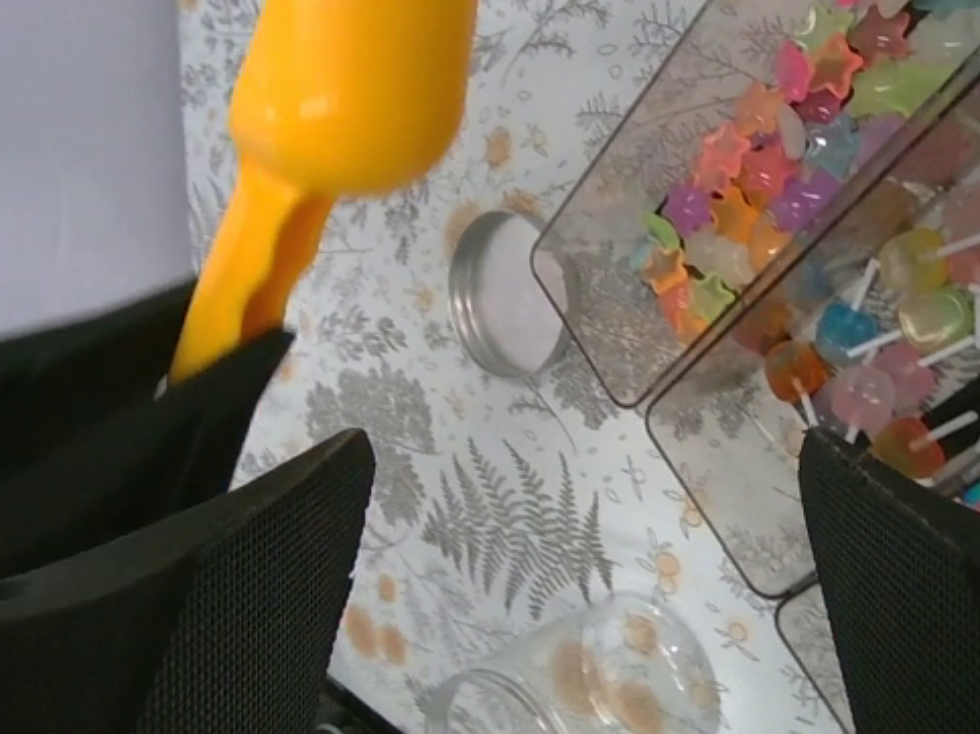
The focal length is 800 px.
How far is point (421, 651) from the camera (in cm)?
51.0
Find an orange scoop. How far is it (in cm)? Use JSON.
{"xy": [350, 90], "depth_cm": 19.5}
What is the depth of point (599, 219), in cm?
36.8
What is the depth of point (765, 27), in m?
0.301
